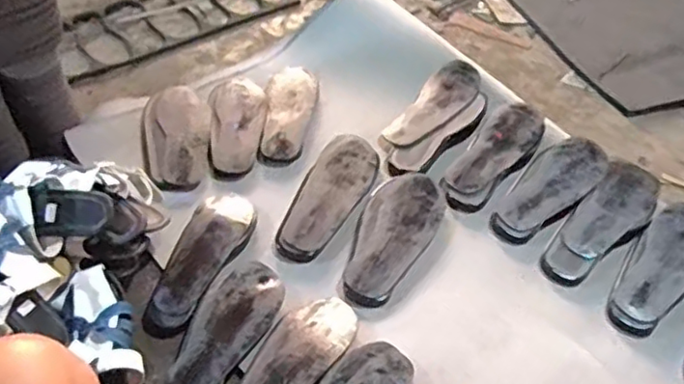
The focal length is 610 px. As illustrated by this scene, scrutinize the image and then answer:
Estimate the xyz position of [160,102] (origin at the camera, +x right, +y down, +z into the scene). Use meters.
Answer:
(-0.332, -0.164, 1.124)

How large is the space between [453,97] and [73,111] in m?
0.67

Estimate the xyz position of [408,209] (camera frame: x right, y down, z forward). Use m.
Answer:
(0.106, 0.029, 0.983)

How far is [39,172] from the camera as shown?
0.85 metres

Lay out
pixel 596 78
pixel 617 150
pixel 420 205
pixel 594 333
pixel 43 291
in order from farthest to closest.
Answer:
pixel 596 78, pixel 617 150, pixel 420 205, pixel 594 333, pixel 43 291

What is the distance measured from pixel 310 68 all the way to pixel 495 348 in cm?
66.9

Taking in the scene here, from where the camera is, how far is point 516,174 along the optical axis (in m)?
1.04

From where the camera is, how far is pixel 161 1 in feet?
4.59

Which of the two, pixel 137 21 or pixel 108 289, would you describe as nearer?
pixel 108 289

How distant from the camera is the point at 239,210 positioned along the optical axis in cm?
97.4

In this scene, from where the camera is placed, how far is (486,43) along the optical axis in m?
1.34

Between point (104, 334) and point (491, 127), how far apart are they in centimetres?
72.3

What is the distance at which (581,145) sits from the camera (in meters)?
1.07

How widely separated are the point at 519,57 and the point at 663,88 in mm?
296

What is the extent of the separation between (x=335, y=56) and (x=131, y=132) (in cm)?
42.8

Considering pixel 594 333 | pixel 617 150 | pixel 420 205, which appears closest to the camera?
pixel 594 333

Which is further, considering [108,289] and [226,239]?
[226,239]

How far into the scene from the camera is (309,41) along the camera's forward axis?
1240mm

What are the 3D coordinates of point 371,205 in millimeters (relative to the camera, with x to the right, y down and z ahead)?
(47, 23, 989)

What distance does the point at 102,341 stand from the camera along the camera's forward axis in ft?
2.53

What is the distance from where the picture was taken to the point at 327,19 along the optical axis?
1.24m

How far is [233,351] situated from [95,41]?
800 millimetres
